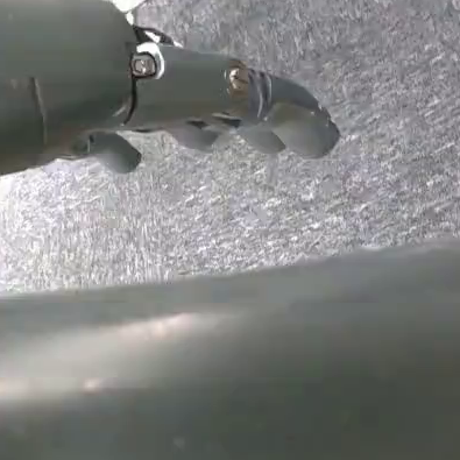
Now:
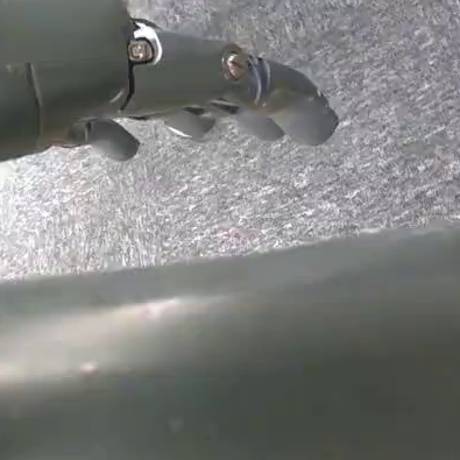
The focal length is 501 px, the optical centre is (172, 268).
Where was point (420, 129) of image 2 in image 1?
[429, 145]
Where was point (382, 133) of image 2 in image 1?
[390, 147]
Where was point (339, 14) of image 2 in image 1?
[348, 27]
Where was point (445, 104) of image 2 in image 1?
[454, 120]
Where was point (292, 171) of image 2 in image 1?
[299, 184]
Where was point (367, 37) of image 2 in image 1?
[376, 51]
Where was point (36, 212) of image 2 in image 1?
[42, 218]
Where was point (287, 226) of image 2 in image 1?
[293, 239]
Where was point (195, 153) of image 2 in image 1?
[201, 163]
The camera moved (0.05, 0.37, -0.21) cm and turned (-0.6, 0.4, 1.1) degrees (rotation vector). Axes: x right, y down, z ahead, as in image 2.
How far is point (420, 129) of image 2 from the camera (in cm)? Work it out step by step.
Match in image 1: (429, 145)
Lens distortion: small
Without the rotation = (429, 145) rotated by (0.6, -0.4, -1.1) degrees = (423, 135)
Disparity in y = 135 - 129 = 6 px, too small to triangulate
Depth ≈ 29.2 cm
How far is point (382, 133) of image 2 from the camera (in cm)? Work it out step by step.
Match in image 1: (390, 147)
Lens distortion: small
Without the rotation = (390, 147) rotated by (0.6, -0.4, -1.1) degrees = (384, 138)
Disparity in y = 138 - 133 = 5 px, too small to triangulate
Depth ≈ 30.1 cm
